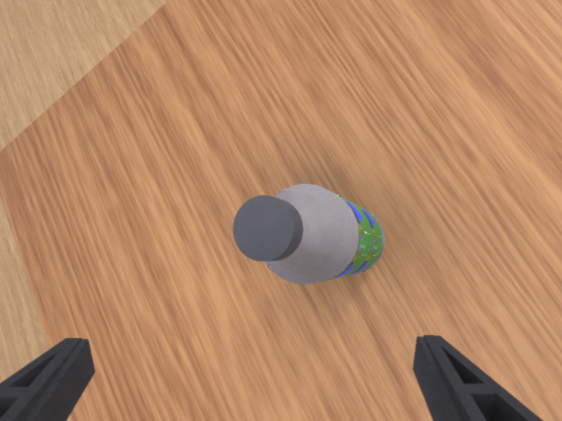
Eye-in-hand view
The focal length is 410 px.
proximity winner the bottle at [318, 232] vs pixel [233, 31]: bottle at [318, 232]
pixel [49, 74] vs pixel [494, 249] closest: pixel [494, 249]
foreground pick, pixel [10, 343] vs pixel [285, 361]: pixel [285, 361]
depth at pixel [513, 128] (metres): 0.315
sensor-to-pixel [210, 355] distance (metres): 0.394
